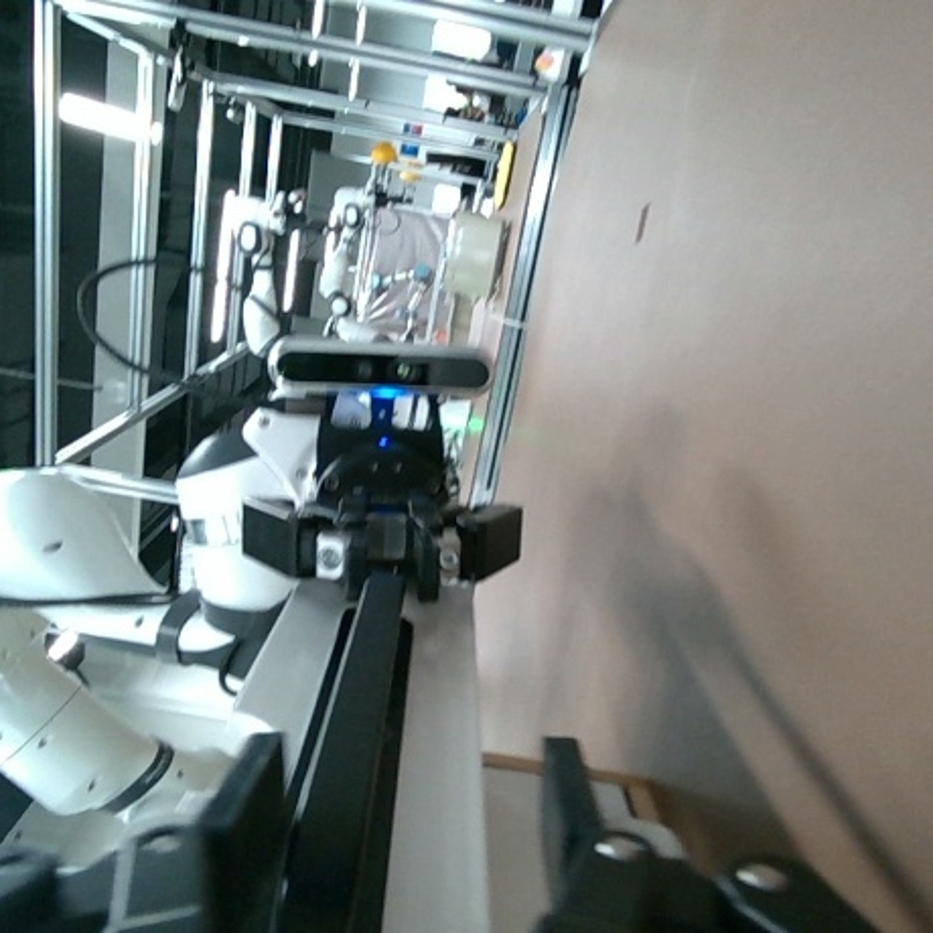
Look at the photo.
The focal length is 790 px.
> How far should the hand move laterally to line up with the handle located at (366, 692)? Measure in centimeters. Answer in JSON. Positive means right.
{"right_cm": -1.5}
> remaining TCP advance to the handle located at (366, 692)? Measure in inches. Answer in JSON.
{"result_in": 1.4}
